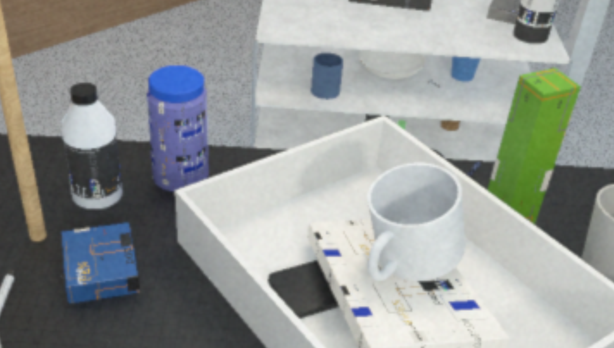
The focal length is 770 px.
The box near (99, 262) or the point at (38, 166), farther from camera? Probably the point at (38, 166).
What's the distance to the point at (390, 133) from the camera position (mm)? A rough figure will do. 982 mm or so.
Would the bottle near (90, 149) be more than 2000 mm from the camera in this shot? no
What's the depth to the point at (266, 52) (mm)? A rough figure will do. Depth: 1915 mm.
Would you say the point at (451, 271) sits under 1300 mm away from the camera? yes
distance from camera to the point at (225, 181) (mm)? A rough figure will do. Looks like 873 mm.
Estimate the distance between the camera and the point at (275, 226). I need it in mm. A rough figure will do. About 917 mm from the camera.
